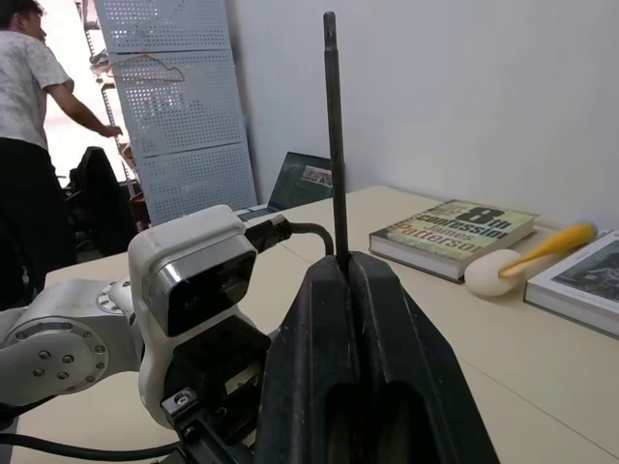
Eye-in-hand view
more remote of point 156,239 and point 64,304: point 64,304
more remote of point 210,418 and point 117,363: point 117,363
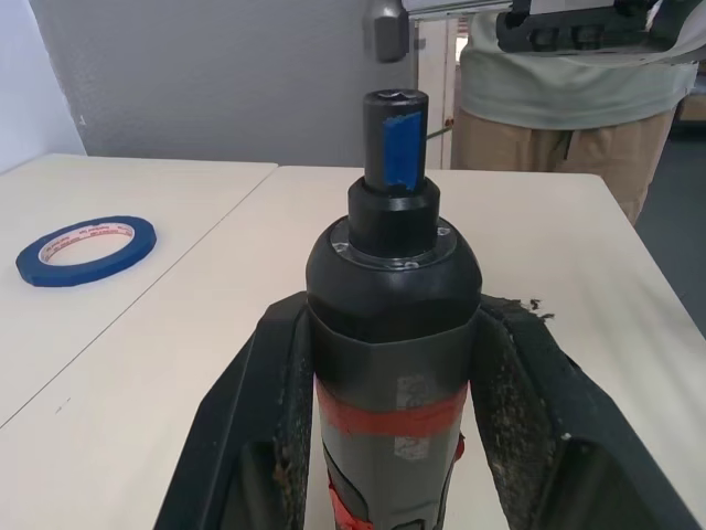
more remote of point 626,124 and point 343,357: point 626,124
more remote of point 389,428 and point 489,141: point 489,141
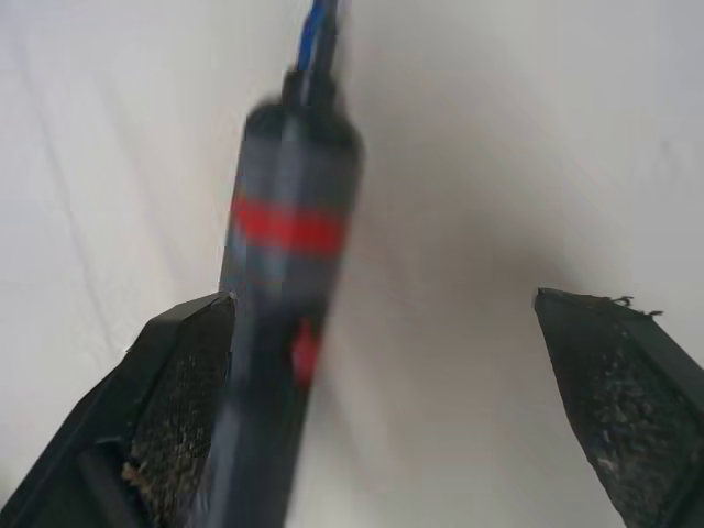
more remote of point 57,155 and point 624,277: point 57,155
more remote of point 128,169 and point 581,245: point 128,169
